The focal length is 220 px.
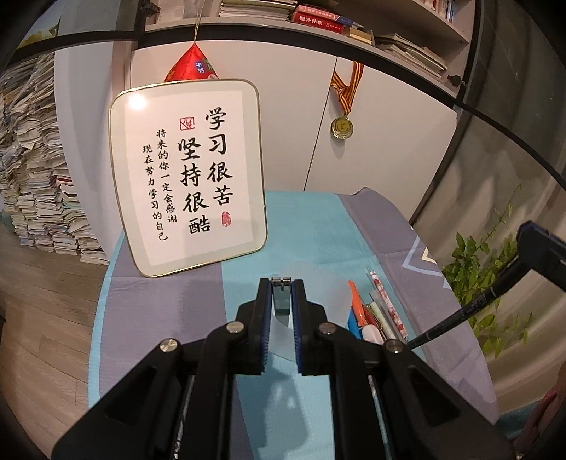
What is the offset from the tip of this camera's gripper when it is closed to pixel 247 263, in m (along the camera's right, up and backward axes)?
(-0.051, -0.011, -0.170)

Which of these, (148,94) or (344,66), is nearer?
(148,94)

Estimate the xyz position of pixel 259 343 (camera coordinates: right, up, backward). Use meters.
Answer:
(-0.009, -0.042, -0.073)

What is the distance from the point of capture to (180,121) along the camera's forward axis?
0.691 feet

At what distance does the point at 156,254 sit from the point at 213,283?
3.36 inches

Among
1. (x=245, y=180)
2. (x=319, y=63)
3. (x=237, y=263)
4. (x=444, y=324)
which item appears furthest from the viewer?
(x=319, y=63)

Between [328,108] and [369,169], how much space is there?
0.26 m

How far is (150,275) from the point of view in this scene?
0.804 ft

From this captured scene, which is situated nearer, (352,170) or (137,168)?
(137,168)

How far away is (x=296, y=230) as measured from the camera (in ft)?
1.20

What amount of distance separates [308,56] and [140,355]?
0.64 metres

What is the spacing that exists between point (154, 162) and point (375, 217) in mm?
419

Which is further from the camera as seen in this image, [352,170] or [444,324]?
[352,170]

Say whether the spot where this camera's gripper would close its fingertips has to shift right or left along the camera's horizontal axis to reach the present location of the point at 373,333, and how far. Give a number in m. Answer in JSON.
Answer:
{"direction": "right", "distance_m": 0.111}

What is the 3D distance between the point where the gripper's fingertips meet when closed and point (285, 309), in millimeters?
17

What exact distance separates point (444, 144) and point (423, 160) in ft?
0.40

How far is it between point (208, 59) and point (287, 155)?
1.128 ft

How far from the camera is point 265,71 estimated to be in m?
0.41

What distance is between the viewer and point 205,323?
0.23 metres

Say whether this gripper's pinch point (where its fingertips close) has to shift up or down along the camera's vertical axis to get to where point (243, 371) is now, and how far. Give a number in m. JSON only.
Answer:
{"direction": "down", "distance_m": 0.017}

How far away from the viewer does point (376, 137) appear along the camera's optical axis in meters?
0.58

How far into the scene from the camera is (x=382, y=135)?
57.4cm

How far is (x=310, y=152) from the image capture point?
0.59 metres

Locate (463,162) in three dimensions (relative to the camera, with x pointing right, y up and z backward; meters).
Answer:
(0.723, 0.276, -0.617)

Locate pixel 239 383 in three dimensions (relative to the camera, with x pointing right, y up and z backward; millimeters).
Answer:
(-47, -160, -183)

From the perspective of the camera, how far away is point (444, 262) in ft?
2.44

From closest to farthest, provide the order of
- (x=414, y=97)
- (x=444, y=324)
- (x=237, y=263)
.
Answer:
(x=444, y=324), (x=237, y=263), (x=414, y=97)
